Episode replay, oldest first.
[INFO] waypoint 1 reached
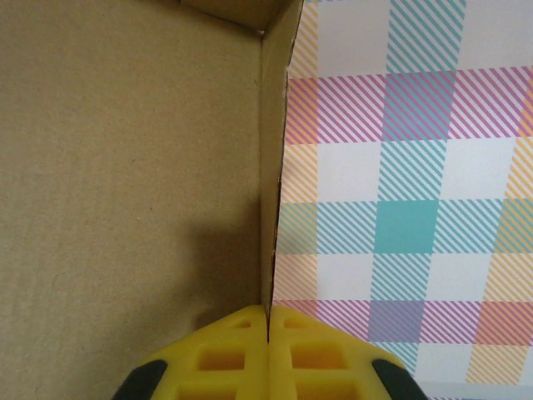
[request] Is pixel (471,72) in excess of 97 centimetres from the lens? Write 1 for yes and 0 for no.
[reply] 0
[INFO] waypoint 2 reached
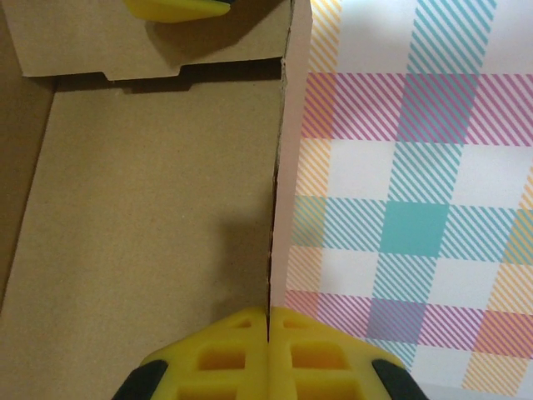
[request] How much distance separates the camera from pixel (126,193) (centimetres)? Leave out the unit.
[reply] 14.1
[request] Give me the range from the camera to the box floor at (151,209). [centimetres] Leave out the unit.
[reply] 13.7
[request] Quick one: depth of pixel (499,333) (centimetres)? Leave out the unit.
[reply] 53.6
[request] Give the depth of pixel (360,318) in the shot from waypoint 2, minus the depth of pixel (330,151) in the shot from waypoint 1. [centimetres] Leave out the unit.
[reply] 10.6
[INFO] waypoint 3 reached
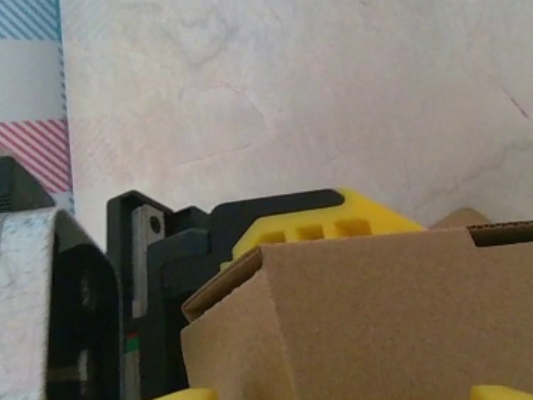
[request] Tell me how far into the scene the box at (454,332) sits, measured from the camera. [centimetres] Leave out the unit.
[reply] 9.5
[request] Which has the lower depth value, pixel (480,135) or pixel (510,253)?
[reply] pixel (510,253)
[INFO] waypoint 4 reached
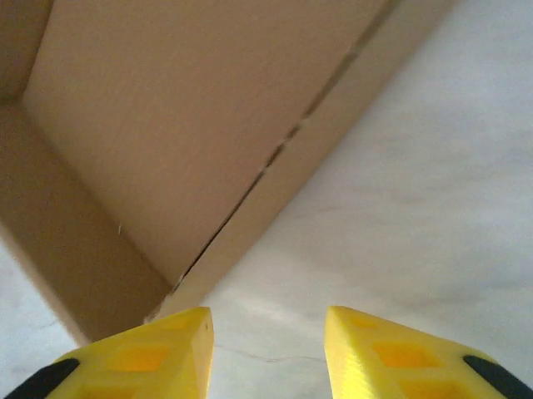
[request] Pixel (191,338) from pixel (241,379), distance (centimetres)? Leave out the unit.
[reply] 7.5
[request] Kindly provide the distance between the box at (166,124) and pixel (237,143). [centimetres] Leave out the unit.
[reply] 3.1
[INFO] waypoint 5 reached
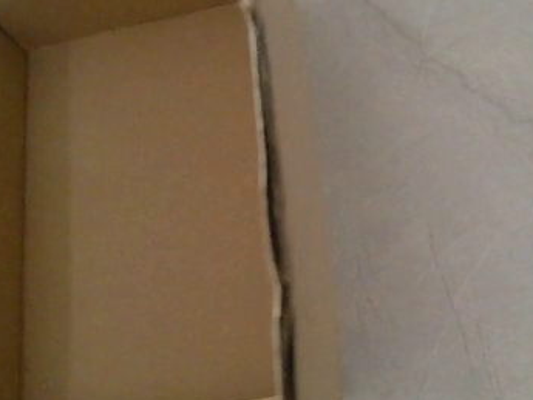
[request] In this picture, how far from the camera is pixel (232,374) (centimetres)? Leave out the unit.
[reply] 25.0
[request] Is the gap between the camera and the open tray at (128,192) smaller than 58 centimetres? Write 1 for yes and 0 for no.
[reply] 1
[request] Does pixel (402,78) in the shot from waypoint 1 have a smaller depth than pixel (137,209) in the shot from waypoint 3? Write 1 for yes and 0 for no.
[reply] 0
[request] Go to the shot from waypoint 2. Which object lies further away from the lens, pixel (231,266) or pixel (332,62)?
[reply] pixel (332,62)
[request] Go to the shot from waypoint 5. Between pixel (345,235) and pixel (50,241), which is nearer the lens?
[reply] pixel (345,235)
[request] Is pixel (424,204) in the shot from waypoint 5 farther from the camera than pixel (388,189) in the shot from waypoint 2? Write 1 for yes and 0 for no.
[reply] 0
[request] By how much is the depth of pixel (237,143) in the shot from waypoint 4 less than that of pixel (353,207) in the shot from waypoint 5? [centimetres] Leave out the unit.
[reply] 14.8
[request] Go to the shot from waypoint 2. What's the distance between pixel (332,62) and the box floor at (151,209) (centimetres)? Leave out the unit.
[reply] 37.0
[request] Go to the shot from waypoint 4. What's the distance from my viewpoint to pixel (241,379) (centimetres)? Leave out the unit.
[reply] 13.4
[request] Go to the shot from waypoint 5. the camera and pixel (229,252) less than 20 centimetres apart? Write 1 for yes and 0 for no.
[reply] 0
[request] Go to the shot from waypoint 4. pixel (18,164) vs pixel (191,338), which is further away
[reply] pixel (18,164)
